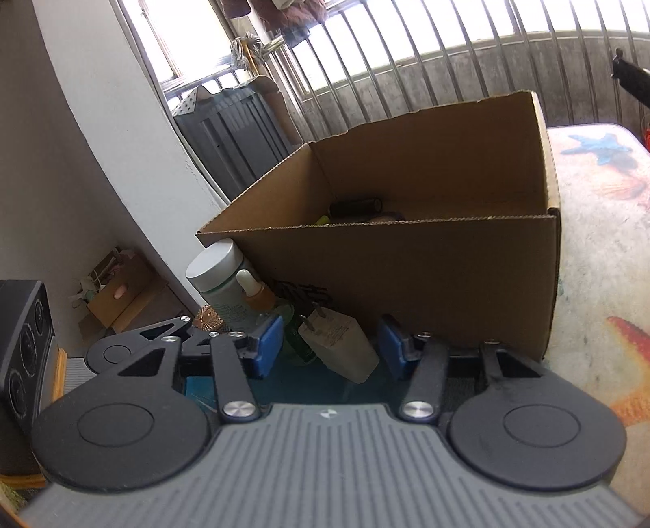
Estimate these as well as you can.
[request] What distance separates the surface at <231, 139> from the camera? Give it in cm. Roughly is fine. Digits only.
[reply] 122
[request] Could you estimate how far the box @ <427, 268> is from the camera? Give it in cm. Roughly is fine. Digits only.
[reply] 15
